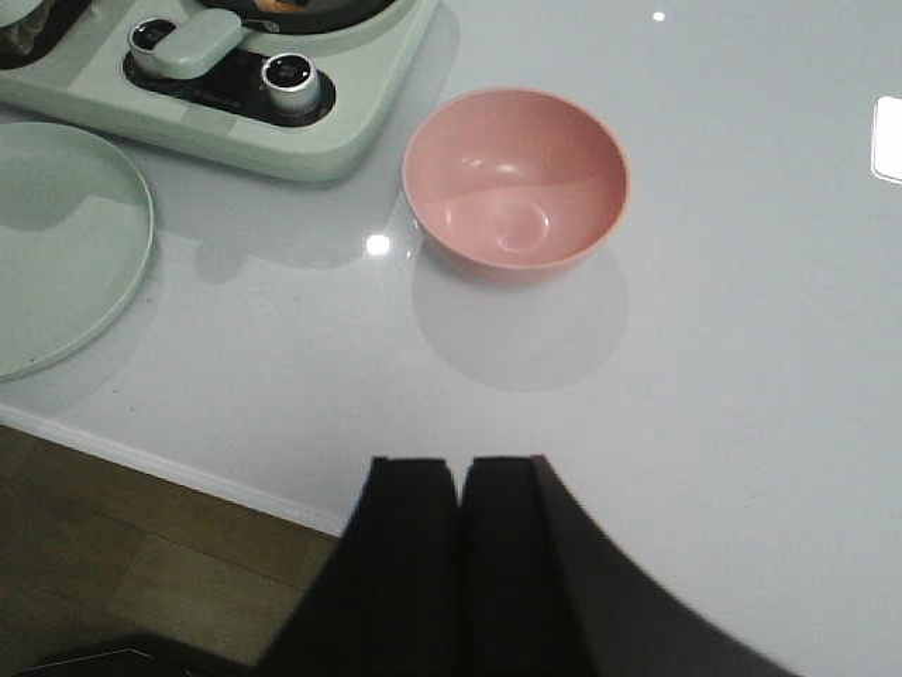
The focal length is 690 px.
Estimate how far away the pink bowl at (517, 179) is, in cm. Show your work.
Actual size ≈ 12.8 cm
Edges: (421, 225), (613, 137)
Apparent size = √((613 - 421)² + (225 - 137)²) = 211 px
Depth = focal length · actual size / apparent size = 690 · 12.8 / 211 = 41.9 cm
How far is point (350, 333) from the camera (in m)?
0.422
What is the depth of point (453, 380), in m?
0.411
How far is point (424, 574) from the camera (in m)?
0.082
